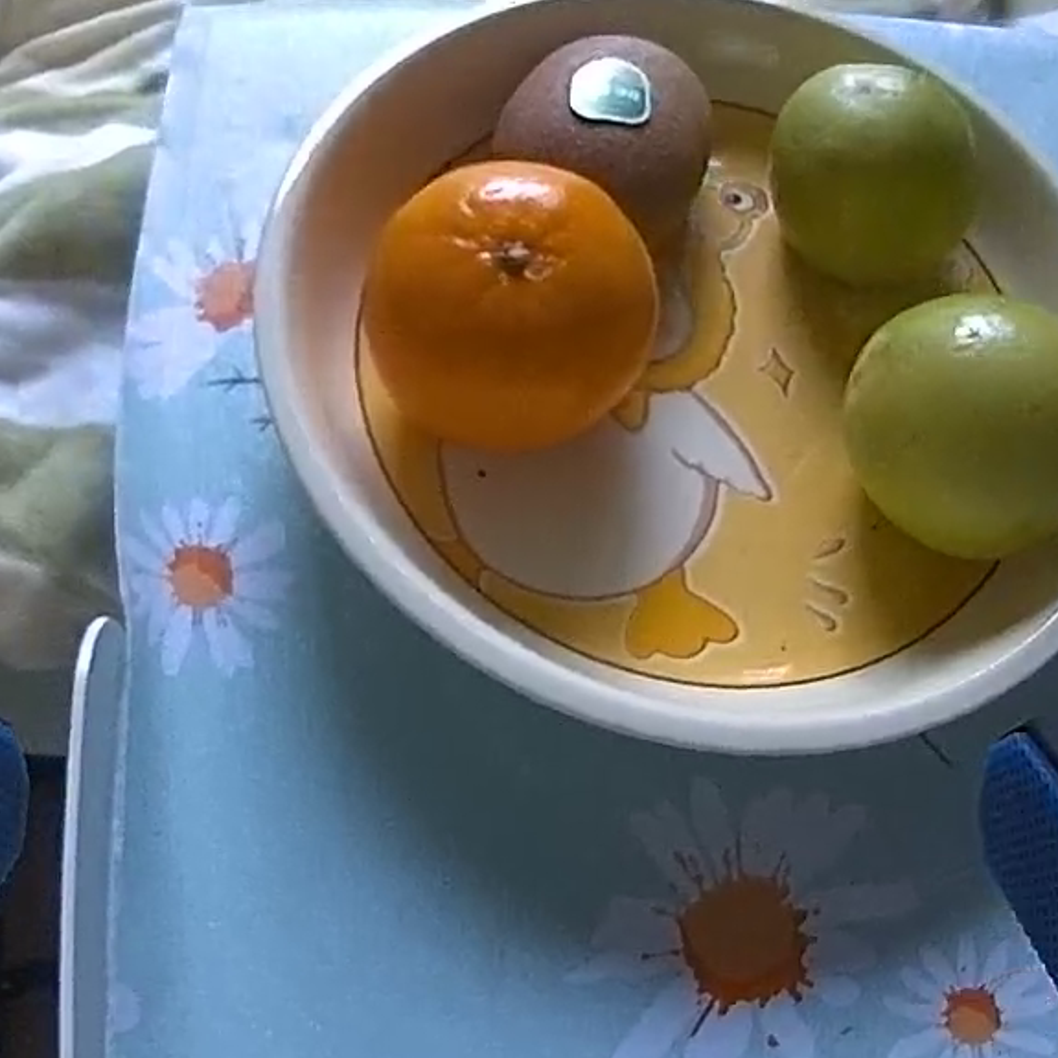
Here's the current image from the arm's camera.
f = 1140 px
1. The bowl at pixel x=683, y=575 and the big orange at pixel x=510, y=300: distance? No need to be exact.
7 centimetres
2. Ignore everything else; how wide is the big orange at pixel x=510, y=300? No need to be exact.
6 centimetres
